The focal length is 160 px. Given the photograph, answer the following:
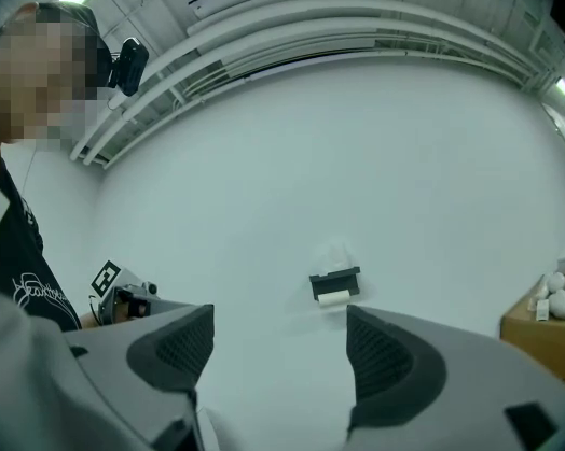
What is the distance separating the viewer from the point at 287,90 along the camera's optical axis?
3.117 ft

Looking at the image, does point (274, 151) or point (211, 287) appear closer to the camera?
point (211, 287)

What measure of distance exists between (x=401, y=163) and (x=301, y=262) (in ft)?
2.166

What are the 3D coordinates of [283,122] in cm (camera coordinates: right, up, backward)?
(0.6, 60.6, -86.5)

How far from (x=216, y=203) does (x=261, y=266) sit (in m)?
0.405

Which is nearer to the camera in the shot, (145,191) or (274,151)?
(274,151)

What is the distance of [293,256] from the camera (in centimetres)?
64.5

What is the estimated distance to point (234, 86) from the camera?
1007mm

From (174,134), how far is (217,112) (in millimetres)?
430

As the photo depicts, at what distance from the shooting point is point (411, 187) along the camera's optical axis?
613 millimetres

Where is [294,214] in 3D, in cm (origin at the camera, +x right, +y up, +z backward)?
(5.3, 4.6, -69.2)

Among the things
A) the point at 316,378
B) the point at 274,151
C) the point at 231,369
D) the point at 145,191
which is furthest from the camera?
the point at 145,191

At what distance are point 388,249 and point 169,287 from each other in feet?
3.486

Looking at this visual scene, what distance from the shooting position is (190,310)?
68 millimetres

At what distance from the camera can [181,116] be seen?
117.2 cm

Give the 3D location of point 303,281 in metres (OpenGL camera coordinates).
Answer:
(0.082, -0.218, -0.610)

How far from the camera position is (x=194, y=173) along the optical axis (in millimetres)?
906

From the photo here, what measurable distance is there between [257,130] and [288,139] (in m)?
0.221

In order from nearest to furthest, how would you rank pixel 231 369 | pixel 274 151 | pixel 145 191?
pixel 231 369 < pixel 274 151 < pixel 145 191

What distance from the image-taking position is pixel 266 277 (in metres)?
0.645

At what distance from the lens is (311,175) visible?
2.386 ft

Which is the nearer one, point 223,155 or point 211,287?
point 211,287

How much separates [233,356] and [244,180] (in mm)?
838
